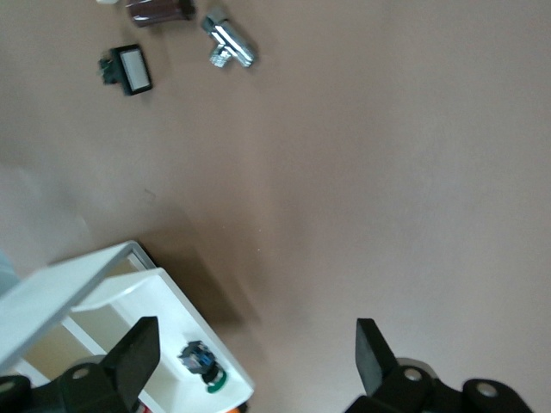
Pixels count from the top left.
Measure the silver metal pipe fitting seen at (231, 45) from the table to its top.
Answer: It stands 0.018 meters high.
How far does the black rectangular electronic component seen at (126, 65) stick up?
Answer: It's 0.031 meters tall.
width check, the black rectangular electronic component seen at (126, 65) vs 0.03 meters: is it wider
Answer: yes
